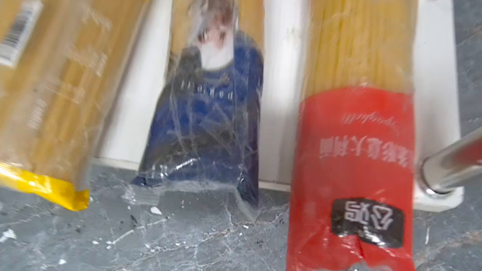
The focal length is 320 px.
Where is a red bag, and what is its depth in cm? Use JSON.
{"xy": [359, 120], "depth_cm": 18.5}
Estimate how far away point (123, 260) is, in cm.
25.5
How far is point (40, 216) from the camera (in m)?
0.256
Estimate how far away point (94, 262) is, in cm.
25.2
